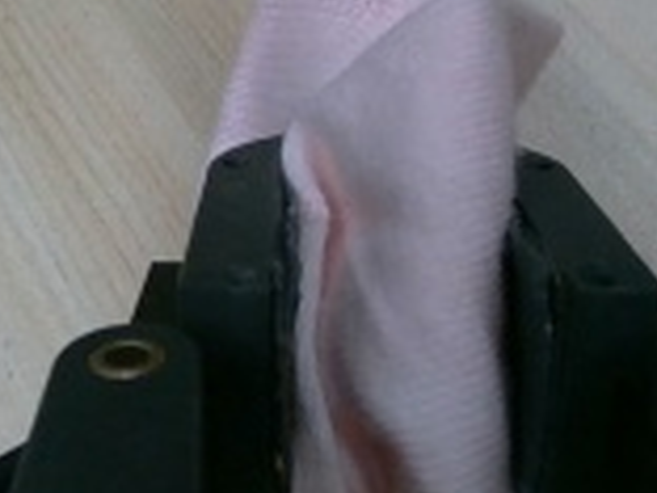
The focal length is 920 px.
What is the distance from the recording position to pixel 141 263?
0.463 ft

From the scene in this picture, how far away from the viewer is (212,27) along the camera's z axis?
15.2cm

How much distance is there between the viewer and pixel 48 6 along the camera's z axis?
0.156 metres

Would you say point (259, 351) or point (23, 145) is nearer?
point (259, 351)

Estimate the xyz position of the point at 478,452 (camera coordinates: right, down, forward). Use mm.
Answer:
(13, 18, 84)

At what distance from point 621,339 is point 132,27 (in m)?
0.106

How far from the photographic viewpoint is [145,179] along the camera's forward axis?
14.5 cm

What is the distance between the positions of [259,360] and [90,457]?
1.9cm

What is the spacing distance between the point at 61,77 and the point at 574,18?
8.5 centimetres

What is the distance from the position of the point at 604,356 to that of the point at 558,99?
0.244 feet

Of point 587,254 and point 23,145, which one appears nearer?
point 587,254

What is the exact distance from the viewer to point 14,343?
0.140m

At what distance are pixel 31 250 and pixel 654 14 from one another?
0.346 feet

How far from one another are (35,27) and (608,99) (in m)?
0.096

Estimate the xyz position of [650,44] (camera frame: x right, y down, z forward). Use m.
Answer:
(0.051, -0.032, 0.143)

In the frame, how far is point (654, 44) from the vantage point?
143 millimetres

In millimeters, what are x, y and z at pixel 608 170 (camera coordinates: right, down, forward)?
(42, -12, 138)

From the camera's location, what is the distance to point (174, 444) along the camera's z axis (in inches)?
2.43

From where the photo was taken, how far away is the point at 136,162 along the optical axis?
0.146 metres

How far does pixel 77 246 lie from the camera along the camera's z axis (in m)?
0.143
